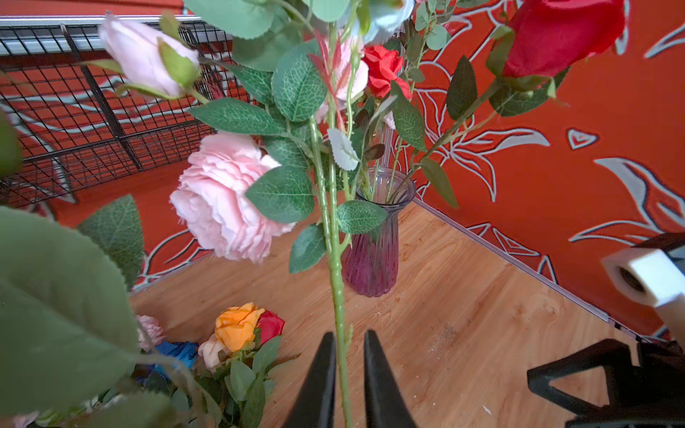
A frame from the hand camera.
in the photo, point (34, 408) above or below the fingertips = below
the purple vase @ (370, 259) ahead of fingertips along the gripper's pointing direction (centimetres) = 26.9
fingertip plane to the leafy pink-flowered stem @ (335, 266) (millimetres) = 52
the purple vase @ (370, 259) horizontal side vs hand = right
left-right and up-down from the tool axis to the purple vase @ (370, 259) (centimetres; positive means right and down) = (4.2, 17.5)
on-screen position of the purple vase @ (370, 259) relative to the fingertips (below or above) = above
